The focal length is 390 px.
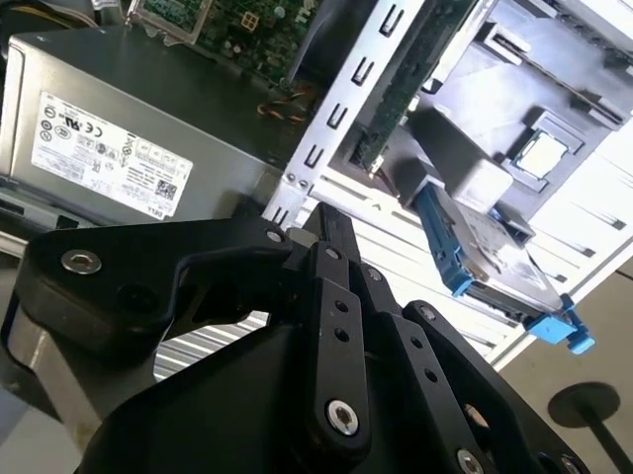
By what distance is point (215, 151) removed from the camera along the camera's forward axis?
20.4cm

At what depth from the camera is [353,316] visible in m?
0.090

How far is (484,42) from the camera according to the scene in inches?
11.48

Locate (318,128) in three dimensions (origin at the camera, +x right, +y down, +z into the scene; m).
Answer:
(0.001, -0.050, 0.182)

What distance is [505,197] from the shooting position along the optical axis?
377 mm

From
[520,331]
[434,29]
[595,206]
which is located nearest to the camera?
[434,29]

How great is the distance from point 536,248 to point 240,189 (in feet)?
1.143

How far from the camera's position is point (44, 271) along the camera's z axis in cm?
6.5

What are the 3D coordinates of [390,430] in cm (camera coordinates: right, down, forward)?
(1.4, 3.6, 7.3)

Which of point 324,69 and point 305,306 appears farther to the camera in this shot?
point 324,69

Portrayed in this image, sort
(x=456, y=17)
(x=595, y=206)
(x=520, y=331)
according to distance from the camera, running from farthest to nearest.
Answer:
(x=520, y=331) → (x=595, y=206) → (x=456, y=17)

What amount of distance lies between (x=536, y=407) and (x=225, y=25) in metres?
2.187

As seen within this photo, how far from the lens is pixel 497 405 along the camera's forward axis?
3.44 inches

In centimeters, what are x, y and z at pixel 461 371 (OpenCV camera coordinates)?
(3.7, 3.4, 9.8)

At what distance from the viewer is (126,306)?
6.8cm

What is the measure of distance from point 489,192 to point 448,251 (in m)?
0.054

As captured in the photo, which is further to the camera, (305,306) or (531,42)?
(531,42)

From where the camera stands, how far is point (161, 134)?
200 millimetres

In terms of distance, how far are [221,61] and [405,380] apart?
0.306 metres

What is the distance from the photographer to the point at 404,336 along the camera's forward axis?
0.091 metres

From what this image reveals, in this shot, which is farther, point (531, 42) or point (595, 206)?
point (595, 206)

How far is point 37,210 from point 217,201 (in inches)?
3.87
